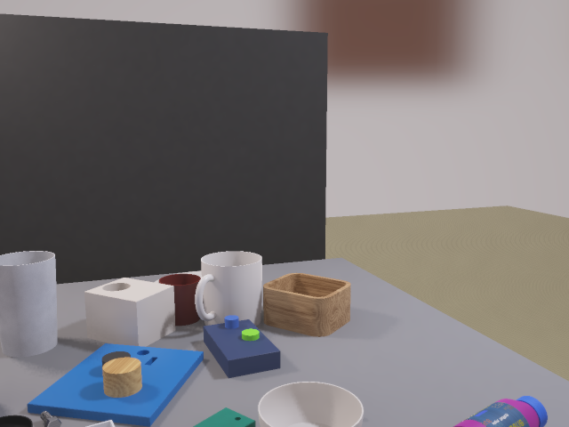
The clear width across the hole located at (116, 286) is 0.04 m.
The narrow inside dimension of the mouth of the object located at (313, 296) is 0.08 m.
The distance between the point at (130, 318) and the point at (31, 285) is 0.12 m.
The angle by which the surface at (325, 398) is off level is 74 degrees.
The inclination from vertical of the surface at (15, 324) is 3 degrees.
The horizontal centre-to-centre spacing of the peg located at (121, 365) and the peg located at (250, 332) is 0.17 m.
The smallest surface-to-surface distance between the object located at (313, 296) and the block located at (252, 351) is 0.04 m.
